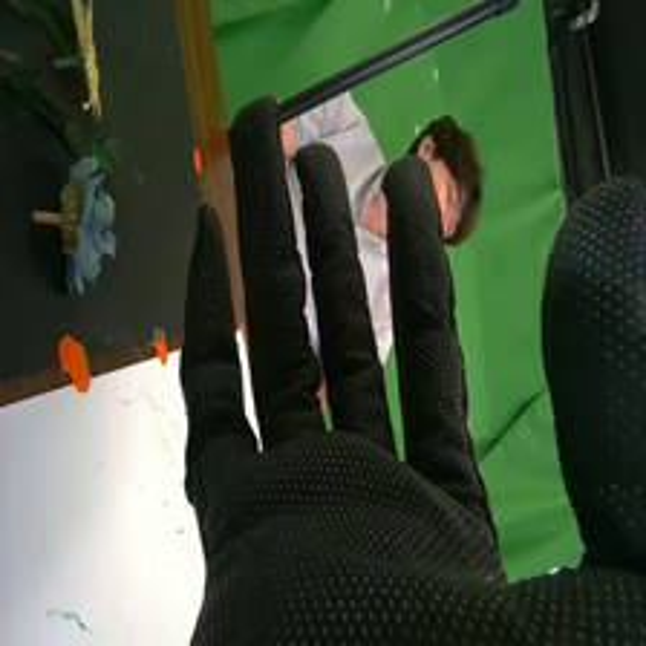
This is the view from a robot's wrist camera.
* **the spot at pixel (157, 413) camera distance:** 9.0 in
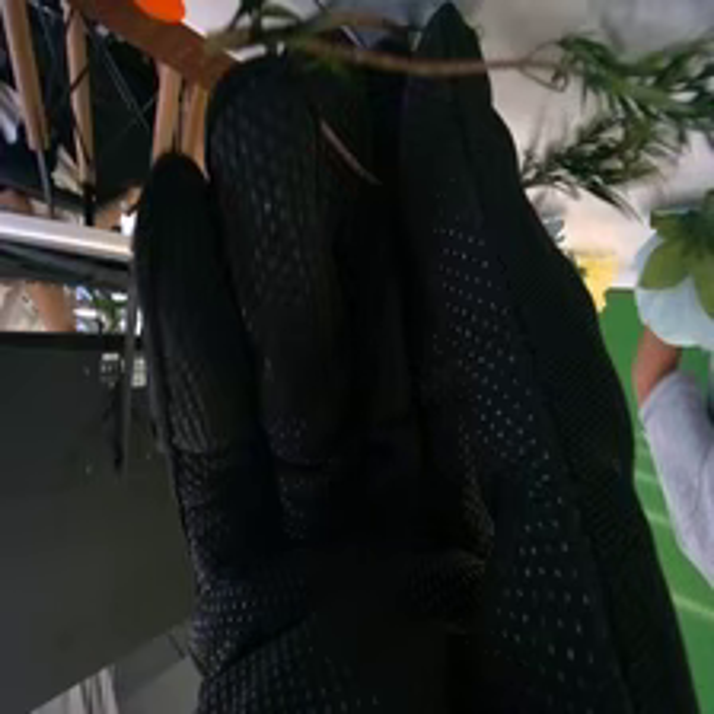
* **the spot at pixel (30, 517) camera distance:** 20.6 in
